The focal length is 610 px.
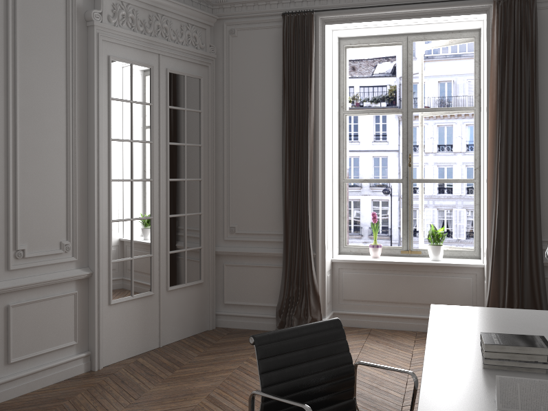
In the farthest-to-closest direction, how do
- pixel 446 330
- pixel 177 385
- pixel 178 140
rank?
1. pixel 178 140
2. pixel 177 385
3. pixel 446 330

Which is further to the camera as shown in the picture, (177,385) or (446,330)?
(177,385)

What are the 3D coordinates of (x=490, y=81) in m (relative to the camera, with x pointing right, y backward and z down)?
(1.92, -5.34, -1.10)

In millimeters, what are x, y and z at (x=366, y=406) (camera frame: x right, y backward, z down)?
(614, -4112, 1338)

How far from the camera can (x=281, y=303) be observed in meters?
5.93

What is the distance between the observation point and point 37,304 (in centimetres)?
445

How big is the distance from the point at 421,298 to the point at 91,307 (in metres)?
3.14

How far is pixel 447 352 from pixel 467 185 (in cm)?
657

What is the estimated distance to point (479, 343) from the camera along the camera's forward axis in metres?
2.88

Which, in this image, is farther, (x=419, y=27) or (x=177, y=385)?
(x=419, y=27)

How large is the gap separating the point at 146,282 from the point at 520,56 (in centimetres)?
384

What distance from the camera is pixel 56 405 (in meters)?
4.14

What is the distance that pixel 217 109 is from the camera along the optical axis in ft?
20.2

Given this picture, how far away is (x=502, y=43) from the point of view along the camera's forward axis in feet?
17.4

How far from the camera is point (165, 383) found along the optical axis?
4566 millimetres

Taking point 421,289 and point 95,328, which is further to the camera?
point 421,289

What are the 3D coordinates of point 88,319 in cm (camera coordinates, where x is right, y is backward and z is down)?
(-147, -487, 90)

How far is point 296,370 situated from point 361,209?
7.01m

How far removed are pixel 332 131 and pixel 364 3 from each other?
1.30 m

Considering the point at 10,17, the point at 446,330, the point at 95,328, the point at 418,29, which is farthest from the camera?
the point at 418,29

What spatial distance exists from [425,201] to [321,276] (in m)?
3.73

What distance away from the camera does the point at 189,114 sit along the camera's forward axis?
5781 millimetres

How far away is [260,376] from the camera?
7.65 ft
